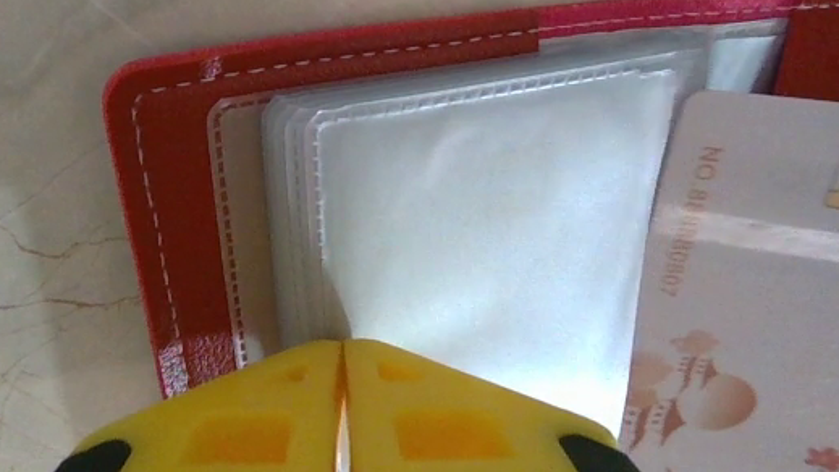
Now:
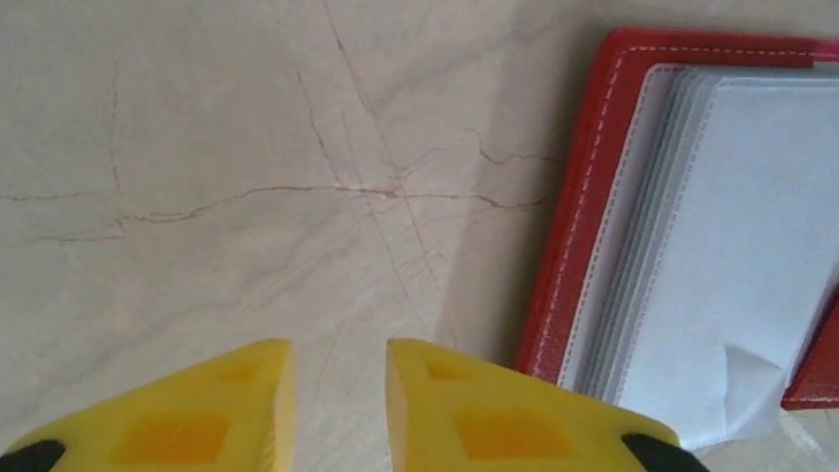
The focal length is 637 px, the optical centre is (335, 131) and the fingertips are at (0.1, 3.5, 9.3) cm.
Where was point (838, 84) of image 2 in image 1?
[554, 80]
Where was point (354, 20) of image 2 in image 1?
out of view
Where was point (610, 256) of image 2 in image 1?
[265, 329]
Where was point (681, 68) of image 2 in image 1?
[267, 99]
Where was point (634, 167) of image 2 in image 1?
[249, 229]
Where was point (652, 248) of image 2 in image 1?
[321, 312]
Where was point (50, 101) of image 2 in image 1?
out of view
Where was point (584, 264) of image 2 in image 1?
[223, 345]
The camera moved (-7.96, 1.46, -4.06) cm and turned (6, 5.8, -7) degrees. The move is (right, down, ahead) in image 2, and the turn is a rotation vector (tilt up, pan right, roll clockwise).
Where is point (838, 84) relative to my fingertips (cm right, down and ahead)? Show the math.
Same point in image 1: (554, 80)
Lens distortion: small
Corrected for the turn = (554, 80) rotated by (-6, -5.8, 7) degrees = (484, 170)
Disparity in x = 484 − 838 = -354 px
Pixels from centre = 484 − 335 = 149 px
Depth = (focal length × move right − pixels from centre × move ahead) ÷ disparity = (637 × (-7.96) − 149 × (-4.06)) ÷ (-354) = (-5070.52 − (-604.94)) ÷ (-354) = -4465.58 ÷ (-354) = 12.6 cm
Right of the camera ≈ 10.1 cm
Down from the camera ≈ -0.9 cm
From the fingertips = (right, down, depth) − fingertips = (10.1, -0.9, 12.6) − (0.1, 3.5, 9.3) = (10.0, -4.4, 3.3) cm
Between the fingers? no
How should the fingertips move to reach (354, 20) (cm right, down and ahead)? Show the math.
Same point in image 1: out of view, so can't triangulate
Depth ≈ 10.1 cm
Right of the camera = (x − centre x) × depth ÷ focal length = (354 − 335) × 10.1 ÷ 637 = 0.3 cm
Down from the camera = (y − centre y) × depth ÷ focal length = (20 − 131) × 10.1 ÷ 637 = -1.8 cm
From the fingertips = (right, down, depth) − fingertips = (0.3, -1.8, 10.1) − (0.1, 3.5, 9.3) = (0.2, -5.3, 0.8) cm
Between the fingers? no
